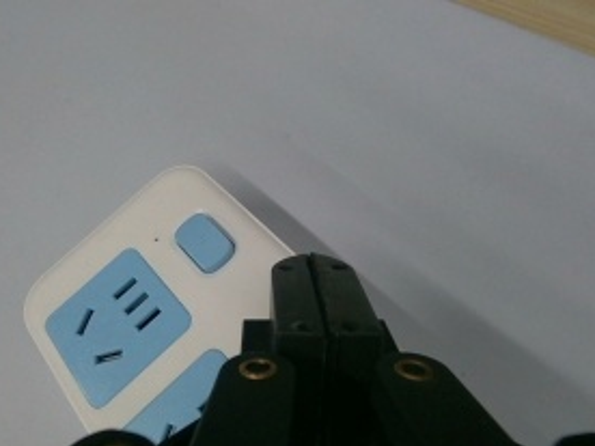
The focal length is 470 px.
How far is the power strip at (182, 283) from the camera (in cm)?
12.5
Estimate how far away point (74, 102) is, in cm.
21.8
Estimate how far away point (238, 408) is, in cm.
6.3
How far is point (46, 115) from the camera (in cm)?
22.0
